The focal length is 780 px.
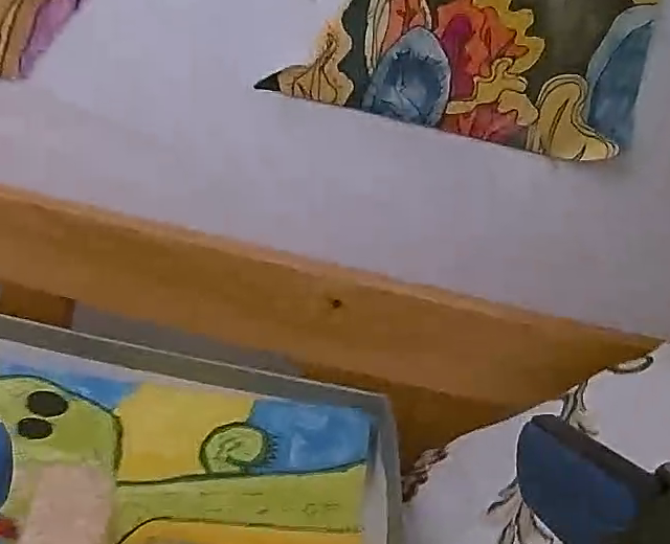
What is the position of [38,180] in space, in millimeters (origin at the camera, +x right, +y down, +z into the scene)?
(-202, -62, 505)

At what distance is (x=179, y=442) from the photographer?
15.97 inches

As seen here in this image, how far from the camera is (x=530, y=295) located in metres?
0.50

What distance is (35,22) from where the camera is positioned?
485 millimetres

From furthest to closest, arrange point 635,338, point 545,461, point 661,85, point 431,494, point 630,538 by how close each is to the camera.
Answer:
point 661,85
point 635,338
point 431,494
point 545,461
point 630,538

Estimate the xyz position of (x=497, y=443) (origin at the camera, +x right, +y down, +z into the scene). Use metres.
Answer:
(0.080, 0.083, 0.369)

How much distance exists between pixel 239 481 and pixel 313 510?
42 millimetres

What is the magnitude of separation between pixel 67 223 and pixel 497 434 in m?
0.27

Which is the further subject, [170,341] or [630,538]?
[170,341]

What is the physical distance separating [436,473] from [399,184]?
19.3 cm

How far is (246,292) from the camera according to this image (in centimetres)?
43.8

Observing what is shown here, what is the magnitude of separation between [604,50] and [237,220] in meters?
0.26

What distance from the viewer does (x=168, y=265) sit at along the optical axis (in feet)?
1.44

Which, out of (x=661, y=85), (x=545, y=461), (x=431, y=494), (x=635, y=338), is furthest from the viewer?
(x=661, y=85)

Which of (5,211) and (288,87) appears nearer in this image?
(5,211)

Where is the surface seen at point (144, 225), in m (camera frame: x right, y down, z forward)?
(-0.109, -0.026, 0.440)

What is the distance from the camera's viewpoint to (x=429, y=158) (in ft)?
1.60

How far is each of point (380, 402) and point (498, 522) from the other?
0.13 metres

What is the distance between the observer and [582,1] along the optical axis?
463 mm

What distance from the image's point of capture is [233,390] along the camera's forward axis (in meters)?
0.44

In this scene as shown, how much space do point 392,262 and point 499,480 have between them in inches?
7.62

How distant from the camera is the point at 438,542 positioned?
0.33 meters

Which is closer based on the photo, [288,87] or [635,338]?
[635,338]
